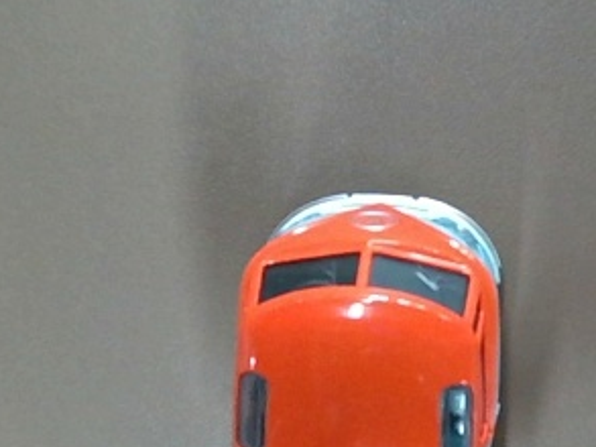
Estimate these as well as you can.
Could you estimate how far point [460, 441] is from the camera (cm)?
The depth is 12.8 cm.
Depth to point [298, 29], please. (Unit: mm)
Roughly 172 mm from the viewpoint.
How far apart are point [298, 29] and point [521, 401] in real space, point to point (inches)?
The distance is about 3.8 in.
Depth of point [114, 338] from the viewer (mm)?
I'd say 187 mm.
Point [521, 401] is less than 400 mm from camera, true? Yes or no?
Yes.
